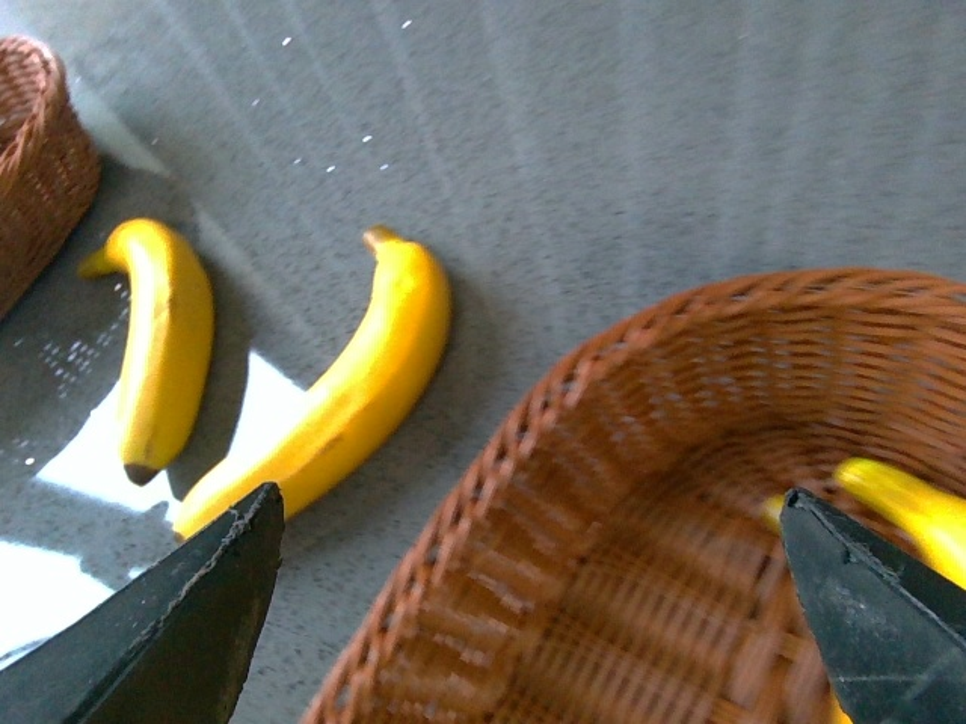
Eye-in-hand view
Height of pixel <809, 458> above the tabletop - 1.9cm
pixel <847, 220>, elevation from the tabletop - 0.0cm
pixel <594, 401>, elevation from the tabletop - 5.6cm
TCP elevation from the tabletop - 15.2cm
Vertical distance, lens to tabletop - 25.2cm
